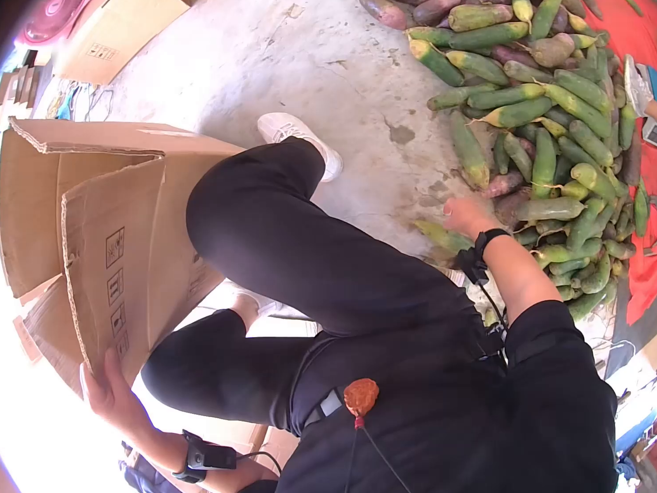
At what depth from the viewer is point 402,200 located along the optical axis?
2.095 feet

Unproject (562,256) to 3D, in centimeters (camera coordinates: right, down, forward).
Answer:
(54.5, 2.2, 46.4)

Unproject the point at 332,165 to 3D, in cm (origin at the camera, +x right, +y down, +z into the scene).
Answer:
(0.7, -18.1, 59.2)

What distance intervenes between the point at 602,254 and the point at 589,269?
10.9 centimetres

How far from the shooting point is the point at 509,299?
0.295m

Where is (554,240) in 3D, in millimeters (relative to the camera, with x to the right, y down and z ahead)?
(580, -19, 525)

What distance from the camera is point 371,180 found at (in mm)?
639

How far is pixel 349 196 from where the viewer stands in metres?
0.658

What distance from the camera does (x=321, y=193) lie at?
0.647m

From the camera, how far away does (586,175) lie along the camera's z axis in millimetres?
368

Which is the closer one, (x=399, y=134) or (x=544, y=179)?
(x=544, y=179)

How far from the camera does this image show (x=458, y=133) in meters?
0.534

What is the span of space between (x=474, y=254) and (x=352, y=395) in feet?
0.979

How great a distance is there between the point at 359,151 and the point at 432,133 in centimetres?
18.5

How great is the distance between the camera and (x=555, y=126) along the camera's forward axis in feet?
1.375

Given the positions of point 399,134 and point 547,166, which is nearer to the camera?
point 547,166

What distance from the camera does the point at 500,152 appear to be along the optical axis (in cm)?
52.9

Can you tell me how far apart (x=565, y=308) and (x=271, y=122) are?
26.17 inches

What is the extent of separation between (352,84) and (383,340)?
58.1 cm

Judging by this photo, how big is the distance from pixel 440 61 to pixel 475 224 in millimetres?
409
